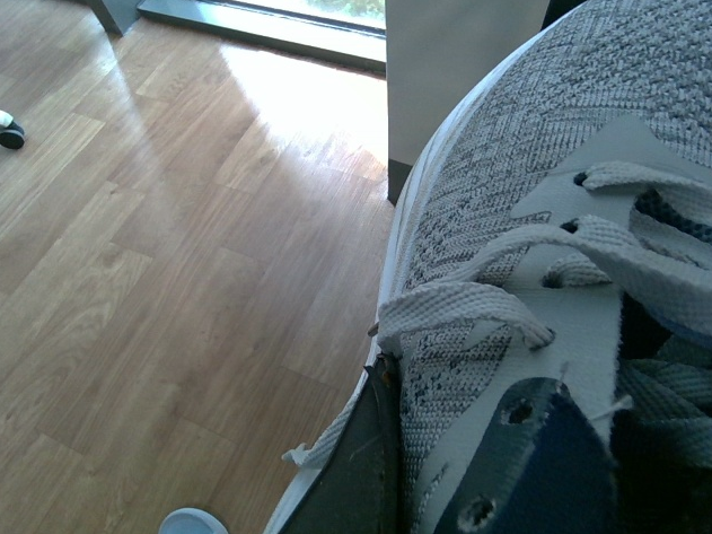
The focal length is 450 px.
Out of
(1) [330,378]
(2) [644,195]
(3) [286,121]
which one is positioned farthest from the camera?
(3) [286,121]

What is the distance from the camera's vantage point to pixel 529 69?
0.125m

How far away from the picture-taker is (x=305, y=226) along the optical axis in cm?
85.9

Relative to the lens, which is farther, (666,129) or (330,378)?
(330,378)

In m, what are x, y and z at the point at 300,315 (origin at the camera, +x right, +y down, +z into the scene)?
(-0.093, 0.082, 0.760)

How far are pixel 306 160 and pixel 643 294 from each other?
0.918 metres

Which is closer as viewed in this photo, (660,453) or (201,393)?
(660,453)

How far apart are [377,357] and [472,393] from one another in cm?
2.7

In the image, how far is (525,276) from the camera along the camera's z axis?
0.085 m

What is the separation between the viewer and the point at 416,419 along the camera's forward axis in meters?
0.077

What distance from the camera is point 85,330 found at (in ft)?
2.579

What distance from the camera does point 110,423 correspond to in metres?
0.701

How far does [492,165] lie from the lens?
110mm

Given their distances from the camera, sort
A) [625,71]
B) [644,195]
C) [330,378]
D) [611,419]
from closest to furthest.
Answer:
[611,419] < [644,195] < [625,71] < [330,378]

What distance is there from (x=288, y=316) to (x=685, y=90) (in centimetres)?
69.7

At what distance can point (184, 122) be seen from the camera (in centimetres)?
103.7

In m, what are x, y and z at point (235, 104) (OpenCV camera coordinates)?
(-0.284, -0.382, 1.059)

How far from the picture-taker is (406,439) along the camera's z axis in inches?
3.00

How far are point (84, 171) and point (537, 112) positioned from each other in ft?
3.560

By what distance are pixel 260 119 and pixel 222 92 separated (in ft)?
0.476

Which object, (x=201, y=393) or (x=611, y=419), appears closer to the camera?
(x=611, y=419)

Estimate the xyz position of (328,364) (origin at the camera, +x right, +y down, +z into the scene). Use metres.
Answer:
(-0.043, 0.154, 0.711)

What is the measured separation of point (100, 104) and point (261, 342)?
77.4 cm
